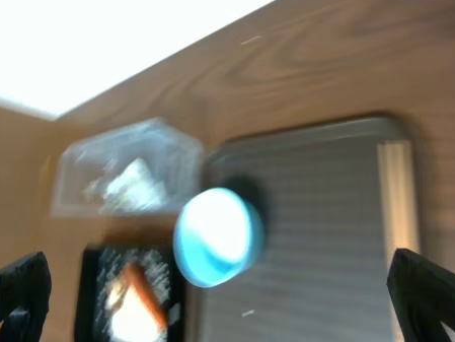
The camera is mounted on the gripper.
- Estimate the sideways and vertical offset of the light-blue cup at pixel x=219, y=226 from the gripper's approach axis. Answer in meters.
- left by 0.006 meters and down by 0.215 meters
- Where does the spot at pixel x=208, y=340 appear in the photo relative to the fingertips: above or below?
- below
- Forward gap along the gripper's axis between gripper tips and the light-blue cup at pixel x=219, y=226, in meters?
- 0.317 meters
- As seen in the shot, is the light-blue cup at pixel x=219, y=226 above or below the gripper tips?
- above
